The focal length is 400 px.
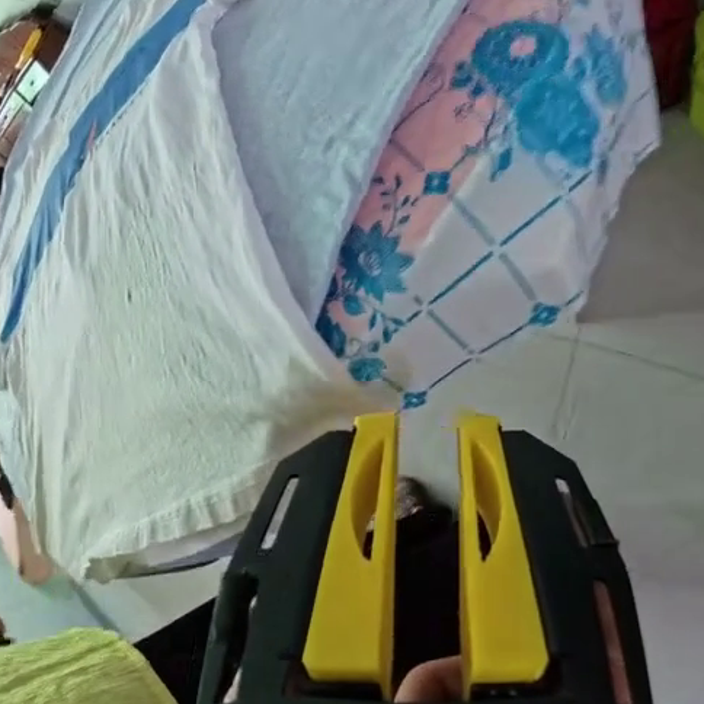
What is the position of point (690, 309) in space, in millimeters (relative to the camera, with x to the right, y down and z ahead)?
(794, -148, 767)

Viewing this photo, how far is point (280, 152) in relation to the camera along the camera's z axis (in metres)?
0.24

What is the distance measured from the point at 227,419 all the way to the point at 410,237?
0.486 ft

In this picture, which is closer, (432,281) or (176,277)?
(432,281)

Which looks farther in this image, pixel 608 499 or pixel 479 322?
pixel 608 499

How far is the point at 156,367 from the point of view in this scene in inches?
11.44

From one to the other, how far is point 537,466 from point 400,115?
19.2 centimetres

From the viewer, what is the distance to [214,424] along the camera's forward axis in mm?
250

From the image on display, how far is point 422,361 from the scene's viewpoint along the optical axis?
208 millimetres

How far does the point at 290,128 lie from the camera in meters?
0.24

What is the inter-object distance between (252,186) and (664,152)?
3.648ft

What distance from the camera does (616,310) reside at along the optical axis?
87.3cm

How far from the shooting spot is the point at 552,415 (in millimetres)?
931

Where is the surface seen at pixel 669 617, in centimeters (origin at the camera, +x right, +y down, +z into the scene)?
(80.7, 65.2, 67.2)

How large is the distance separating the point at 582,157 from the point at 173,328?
0.27 m

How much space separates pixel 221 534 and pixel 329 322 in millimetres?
157

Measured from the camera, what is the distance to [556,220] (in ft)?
0.57

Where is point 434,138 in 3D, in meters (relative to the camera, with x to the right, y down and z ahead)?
(0.036, -0.108, 0.191)

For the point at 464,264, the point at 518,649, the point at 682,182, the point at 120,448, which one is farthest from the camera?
the point at 682,182

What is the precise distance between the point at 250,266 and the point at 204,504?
0.15 meters

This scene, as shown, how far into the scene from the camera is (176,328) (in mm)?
278

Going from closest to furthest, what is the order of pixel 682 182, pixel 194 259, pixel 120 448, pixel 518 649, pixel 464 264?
1. pixel 518 649
2. pixel 464 264
3. pixel 194 259
4. pixel 120 448
5. pixel 682 182

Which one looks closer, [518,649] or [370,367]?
[518,649]
